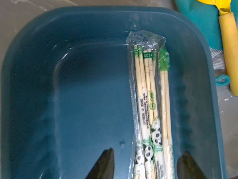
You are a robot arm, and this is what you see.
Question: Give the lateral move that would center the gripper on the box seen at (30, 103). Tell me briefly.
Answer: Just about 94mm to the left.

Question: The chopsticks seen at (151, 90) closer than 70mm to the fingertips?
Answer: no

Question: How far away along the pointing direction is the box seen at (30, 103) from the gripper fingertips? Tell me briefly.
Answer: Estimated 46mm.

